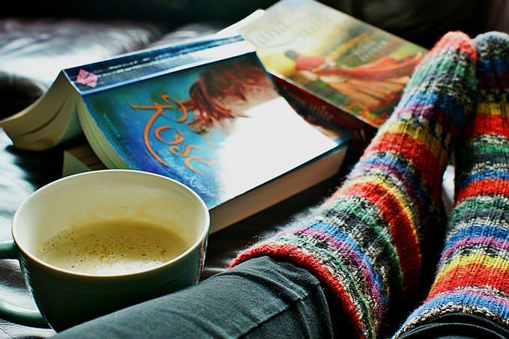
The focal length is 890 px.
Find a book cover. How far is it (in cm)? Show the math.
Position in the image: (195, 117)
Opposite edges: (65, 72), (337, 149)
Apparent size = sqrt((337 - 65)^2 + (149 - 72)^2) = 283 px
Physical size ≈ 21.3 cm
Distance from the camera = focal length * physical size / apparent size = 890 * 21.3 / 283 = 67.0 cm
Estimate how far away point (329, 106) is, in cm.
75.0
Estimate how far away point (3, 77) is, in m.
0.83
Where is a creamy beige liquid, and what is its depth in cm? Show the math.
Position in the image: (112, 248)
Opposite edges: (39, 254), (186, 243)
Apparent size = sqrt((186 - 39)^2 + (254 - 243)^2) = 147 px
Physical size ≈ 8.6 cm
Distance from the camera = focal length * physical size / apparent size = 890 * 8.6 / 147 = 52.1 cm
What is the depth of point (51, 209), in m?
0.53
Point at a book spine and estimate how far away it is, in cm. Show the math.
Position in the image: (326, 112)
Opposite edges: (272, 78), (371, 138)
Apparent size = sqrt((371 - 272)^2 + (138 - 78)^2) = 116 px
Physical size ≈ 9.8 cm
Distance from the camera = focal length * physical size / apparent size = 890 * 9.8 / 116 = 75.2 cm
